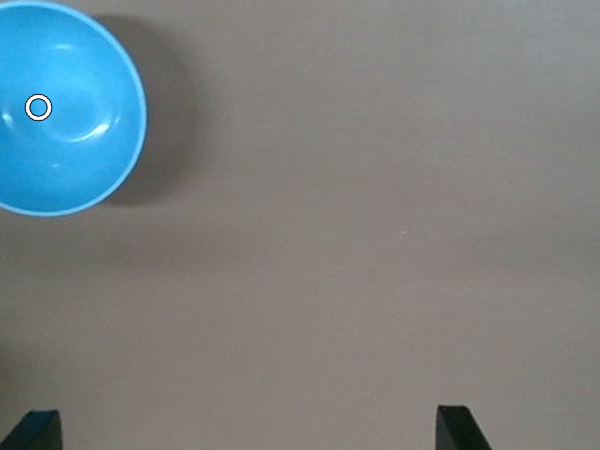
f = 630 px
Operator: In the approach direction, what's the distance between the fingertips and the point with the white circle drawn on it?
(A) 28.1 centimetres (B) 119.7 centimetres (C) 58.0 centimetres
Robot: A
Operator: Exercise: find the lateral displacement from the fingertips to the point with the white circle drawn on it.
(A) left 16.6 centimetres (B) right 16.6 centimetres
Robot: A
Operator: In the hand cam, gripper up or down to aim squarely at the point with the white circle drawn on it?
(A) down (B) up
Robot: B
